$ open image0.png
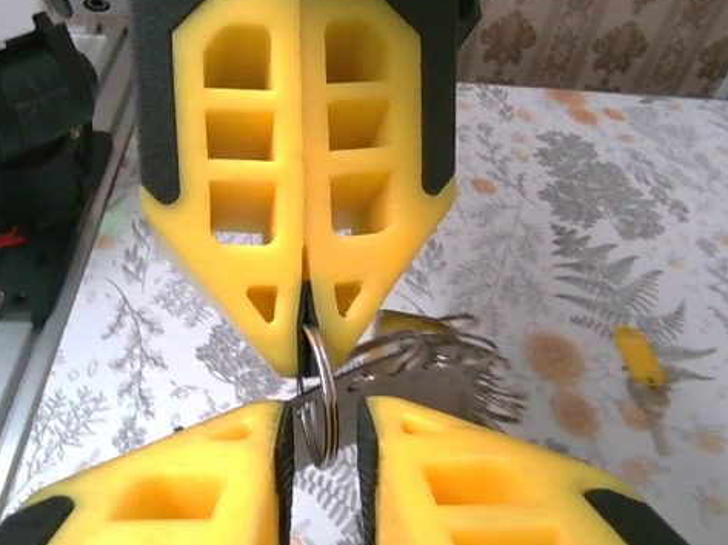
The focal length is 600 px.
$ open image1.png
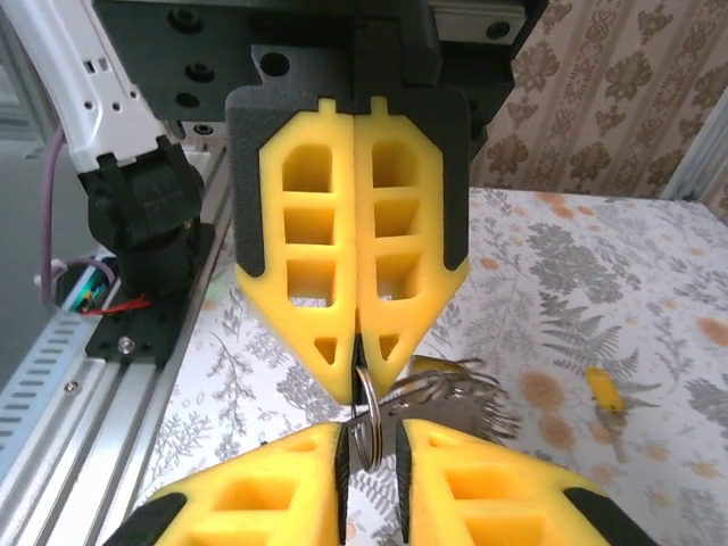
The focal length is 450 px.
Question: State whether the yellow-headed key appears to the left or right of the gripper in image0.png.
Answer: right

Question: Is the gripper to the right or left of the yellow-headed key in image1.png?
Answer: left

